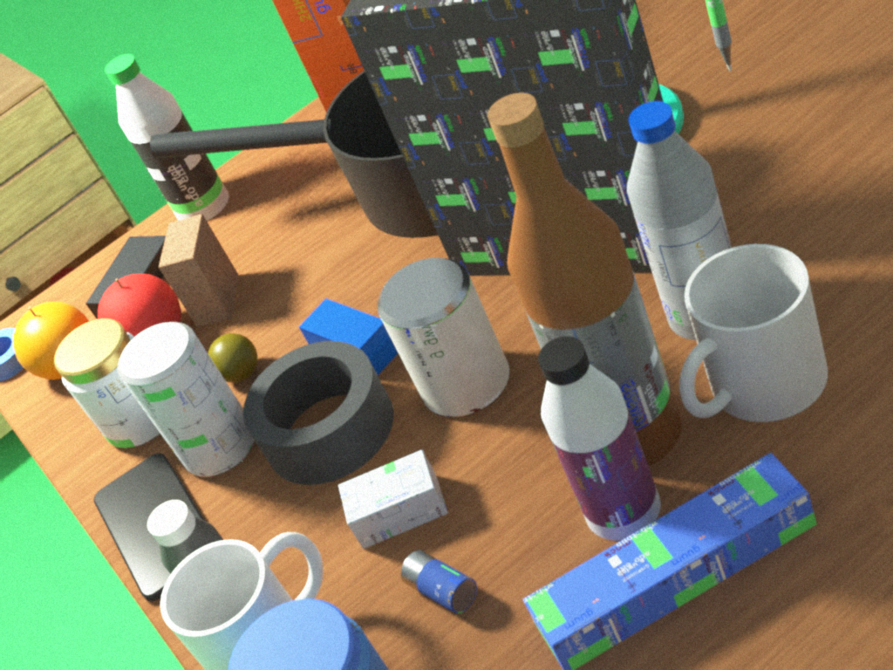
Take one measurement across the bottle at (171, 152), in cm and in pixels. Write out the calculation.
Real span ≈ 18.4 cm
Edge pixels: (115, 59), (211, 217)
Span in the image = √((211 − 115)² + (217 − 59)²) = 185 px
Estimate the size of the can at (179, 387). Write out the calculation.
Real span ≈ 13.2 cm
Edge pixels: (142, 332), (232, 467)
Span in the image = √((232 − 142)² + (467 − 332)²) = 162 px
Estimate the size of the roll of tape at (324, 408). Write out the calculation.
Real span ≈ 10.8 cm
Edge pixels: (261, 450), (377, 375)
Span in the image = √((377 − 261)² + (450 − 375)²) = 138 px
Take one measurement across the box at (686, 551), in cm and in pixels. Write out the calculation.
Real span ≈ 19.3 cm
Edge pixels: (543, 637), (799, 484)
Span in the image = √((799 − 543)² + (637 − 484)²) = 298 px
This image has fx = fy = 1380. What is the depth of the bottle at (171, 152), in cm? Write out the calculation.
Depth = focal length × real span ÷ span in the image = 1380 × 18.4 ÷ 185 = 137.3 cm
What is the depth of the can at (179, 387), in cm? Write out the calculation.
Depth = focal length × real span ÷ span in the image = 1380 × 13.2 ÷ 162 = 112.4 cm
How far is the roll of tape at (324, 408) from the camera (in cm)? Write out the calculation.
Depth = focal length × real span ÷ span in the image = 1380 × 10.8 ÷ 138 = 108.0 cm
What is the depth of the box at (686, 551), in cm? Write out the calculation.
Depth = focal length × real span ÷ span in the image = 1380 × 19.3 ÷ 298 = 89.4 cm
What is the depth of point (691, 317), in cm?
94.7
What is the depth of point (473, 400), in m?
1.067
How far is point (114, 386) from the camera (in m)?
1.133
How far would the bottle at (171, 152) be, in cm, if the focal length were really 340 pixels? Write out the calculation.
Depth = focal length × real span ÷ span in the image = 340 × 18.4 ÷ 185 = 33.8 cm
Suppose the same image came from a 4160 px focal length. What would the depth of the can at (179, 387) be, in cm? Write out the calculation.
Depth = focal length × real span ÷ span in the image = 4160 × 13.2 ÷ 162 = 339.0 cm
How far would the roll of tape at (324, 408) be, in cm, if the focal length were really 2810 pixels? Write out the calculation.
Depth = focal length × real span ÷ span in the image = 2810 × 10.8 ÷ 138 = 219.9 cm
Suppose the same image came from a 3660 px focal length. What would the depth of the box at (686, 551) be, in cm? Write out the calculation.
Depth = focal length × real span ÷ span in the image = 3660 × 19.3 ÷ 298 = 237.0 cm
